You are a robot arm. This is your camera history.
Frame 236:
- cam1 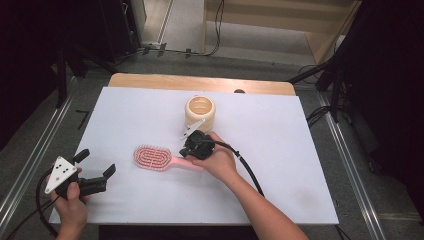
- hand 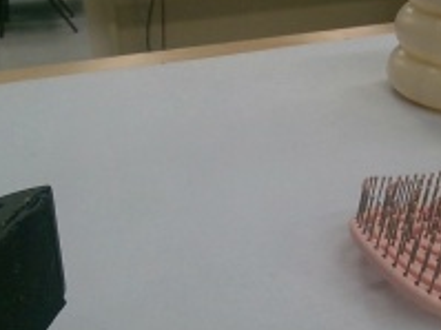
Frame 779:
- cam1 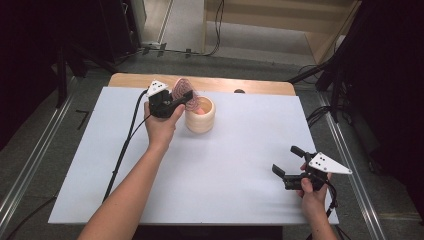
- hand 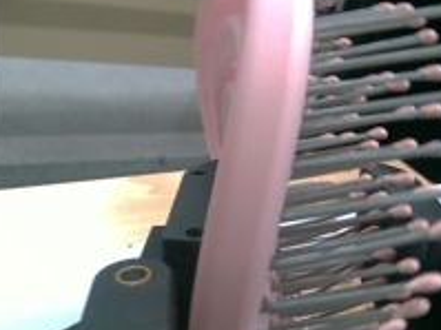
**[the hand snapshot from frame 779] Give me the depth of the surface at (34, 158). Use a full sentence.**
From the lens, the surface at (34, 158) is about 63 in away.

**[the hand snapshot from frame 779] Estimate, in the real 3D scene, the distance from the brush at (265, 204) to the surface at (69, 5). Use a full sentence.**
In the real scene, the brush at (265, 204) and the surface at (69, 5) are separated by 56 in, point to point.

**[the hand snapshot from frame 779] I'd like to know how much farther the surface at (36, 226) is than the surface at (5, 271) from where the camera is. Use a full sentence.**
From the camera, the surface at (36, 226) is more distant than the surface at (5, 271) by 2 in.

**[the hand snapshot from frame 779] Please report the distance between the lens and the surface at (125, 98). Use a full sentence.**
From the lens, the surface at (125, 98) is about 83 in away.

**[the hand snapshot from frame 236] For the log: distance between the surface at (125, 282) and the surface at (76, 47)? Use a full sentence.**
The distance separating the surface at (125, 282) and the surface at (76, 47) is roughly 112 in.

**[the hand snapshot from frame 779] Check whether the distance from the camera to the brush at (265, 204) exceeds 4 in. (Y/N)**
N

